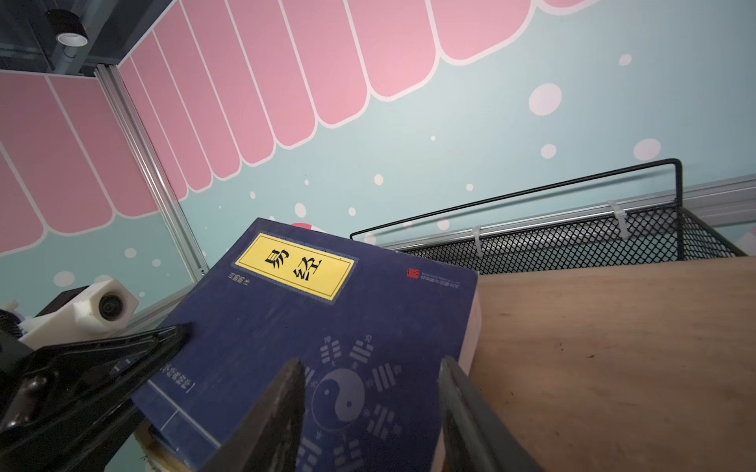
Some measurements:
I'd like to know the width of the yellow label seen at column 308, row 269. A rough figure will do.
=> 3 centimetres
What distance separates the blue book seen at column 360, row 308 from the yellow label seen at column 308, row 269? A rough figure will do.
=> 5 centimetres
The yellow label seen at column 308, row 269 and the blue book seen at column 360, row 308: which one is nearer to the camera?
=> the blue book
